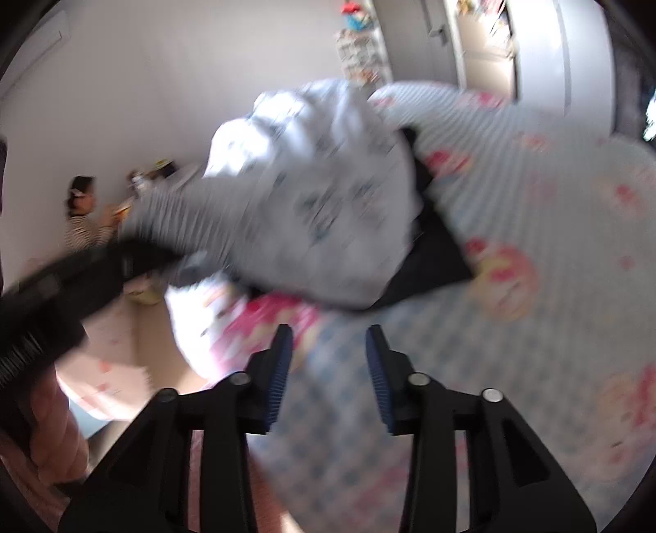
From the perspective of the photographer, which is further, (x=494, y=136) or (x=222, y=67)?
(x=222, y=67)

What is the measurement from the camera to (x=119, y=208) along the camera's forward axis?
109.7cm

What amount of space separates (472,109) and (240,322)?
1027mm

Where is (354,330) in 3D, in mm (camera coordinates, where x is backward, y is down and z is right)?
(-287, 72, 33)

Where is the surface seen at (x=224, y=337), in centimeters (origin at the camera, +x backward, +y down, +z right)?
(-30.1, 8.9, -13.1)

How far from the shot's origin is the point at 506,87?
1.152m

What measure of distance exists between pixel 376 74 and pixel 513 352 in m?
2.843

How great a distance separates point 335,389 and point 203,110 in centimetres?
201.0

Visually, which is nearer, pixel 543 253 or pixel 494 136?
pixel 543 253

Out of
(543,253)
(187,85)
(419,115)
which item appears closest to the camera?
(543,253)

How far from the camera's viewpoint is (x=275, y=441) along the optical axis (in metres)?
0.211

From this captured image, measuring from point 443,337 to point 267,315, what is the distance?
220mm

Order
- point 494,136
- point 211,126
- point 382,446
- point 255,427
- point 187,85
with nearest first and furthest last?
point 255,427
point 382,446
point 494,136
point 187,85
point 211,126

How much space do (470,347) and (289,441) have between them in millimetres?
221

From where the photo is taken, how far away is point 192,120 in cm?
144.8

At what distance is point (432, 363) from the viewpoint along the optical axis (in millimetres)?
242

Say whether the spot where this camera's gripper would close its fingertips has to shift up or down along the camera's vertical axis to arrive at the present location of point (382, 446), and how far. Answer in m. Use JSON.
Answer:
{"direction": "down", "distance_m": 0.133}

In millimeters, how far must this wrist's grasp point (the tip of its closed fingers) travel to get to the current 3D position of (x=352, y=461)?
164

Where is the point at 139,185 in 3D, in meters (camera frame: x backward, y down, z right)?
(-1.091, -0.470, -1.060)

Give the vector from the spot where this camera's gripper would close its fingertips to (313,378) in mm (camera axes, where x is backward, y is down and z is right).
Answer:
(-125, 82, -15)

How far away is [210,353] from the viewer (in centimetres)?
29.1

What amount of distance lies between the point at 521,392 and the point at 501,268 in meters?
0.182

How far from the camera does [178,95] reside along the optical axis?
1268 mm

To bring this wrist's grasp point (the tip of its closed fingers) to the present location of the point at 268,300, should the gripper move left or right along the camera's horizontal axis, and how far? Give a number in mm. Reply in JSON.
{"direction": "left", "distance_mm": 81}

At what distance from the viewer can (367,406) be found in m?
0.218

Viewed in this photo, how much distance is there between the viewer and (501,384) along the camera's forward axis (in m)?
0.202

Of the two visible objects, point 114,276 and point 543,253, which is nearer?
point 114,276
